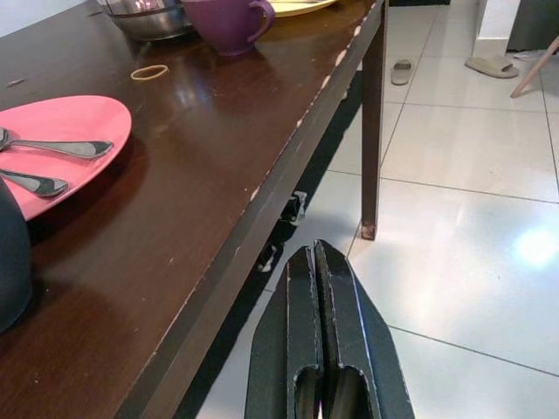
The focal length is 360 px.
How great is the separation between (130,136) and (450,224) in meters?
1.011

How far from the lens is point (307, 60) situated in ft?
1.168

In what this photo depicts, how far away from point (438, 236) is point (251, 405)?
1.092m

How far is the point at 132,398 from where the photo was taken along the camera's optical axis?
0.142m

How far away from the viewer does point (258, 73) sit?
0.352 m

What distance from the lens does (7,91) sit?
0.458 meters

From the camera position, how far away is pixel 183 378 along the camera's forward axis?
174 mm

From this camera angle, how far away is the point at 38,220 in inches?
9.32

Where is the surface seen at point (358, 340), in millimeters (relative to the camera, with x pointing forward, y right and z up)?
(69, 15, -26)

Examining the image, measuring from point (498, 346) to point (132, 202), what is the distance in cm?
85.9

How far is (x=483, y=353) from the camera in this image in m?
0.775

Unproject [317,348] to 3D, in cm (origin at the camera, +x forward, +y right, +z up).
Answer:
(6.8, 0.7, -2.7)

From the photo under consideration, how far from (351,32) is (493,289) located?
2.581ft

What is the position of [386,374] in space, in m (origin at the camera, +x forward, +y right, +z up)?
(0.064, 0.019, -0.031)

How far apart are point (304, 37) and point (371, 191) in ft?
1.953

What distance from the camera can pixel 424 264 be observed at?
97.9 cm

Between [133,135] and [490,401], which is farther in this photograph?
[490,401]

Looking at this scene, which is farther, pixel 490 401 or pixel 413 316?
pixel 413 316

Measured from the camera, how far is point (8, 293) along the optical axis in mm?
166

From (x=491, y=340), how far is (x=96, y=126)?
0.885 meters

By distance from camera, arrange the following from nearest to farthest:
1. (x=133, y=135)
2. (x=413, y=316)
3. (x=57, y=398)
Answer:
(x=57, y=398) → (x=133, y=135) → (x=413, y=316)

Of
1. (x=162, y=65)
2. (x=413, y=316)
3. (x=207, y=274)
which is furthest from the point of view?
(x=413, y=316)

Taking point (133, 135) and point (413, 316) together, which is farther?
point (413, 316)
